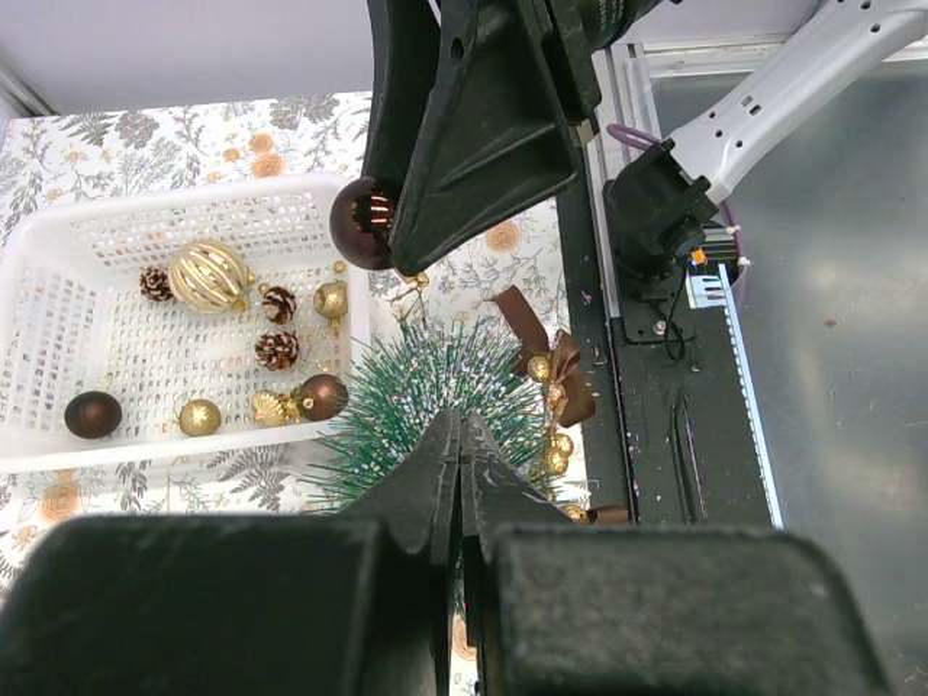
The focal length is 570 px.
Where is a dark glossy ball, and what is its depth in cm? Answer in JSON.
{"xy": [92, 413], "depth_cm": 54.0}
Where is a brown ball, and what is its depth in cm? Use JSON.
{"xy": [321, 399], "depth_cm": 52.9}
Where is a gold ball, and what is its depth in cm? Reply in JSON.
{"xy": [200, 419], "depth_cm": 54.1}
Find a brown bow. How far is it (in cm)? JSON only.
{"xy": [511, 300], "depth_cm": 40.2}
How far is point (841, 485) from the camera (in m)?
0.521
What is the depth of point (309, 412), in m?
0.533
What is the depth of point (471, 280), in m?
0.620
